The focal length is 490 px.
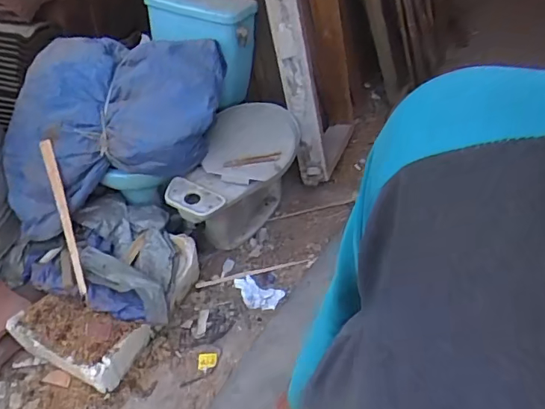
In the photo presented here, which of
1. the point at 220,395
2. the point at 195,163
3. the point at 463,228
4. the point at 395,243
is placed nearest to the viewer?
the point at 463,228

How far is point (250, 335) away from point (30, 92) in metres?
1.145

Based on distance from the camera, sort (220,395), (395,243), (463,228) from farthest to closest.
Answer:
(220,395) > (395,243) > (463,228)

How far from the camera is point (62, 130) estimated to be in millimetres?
1632

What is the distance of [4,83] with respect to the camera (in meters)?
2.022

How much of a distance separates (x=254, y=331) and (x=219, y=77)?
0.882m

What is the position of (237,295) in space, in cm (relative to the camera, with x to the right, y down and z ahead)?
(-12.6, 33.2, 179.5)

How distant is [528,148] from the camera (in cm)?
22.2

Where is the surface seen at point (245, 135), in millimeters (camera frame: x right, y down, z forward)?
(-104, -264, 1890)

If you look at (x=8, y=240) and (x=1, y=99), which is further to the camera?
(x=1, y=99)

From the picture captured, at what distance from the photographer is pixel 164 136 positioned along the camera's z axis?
1.601 metres

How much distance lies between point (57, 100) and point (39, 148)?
16.5 cm

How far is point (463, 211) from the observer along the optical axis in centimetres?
23.5

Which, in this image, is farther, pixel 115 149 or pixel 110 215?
pixel 110 215

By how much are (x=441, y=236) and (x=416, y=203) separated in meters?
0.022

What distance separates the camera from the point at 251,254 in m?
1.942

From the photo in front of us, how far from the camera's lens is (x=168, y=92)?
1.670 m

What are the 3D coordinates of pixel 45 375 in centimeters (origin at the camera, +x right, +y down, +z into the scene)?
(-73.3, 55.4, 160.3)

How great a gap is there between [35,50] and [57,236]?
83.1 cm

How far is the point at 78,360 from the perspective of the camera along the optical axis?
1.492 meters

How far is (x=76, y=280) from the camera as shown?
1636mm

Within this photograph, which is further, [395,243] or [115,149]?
[115,149]

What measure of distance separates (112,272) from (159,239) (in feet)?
0.640
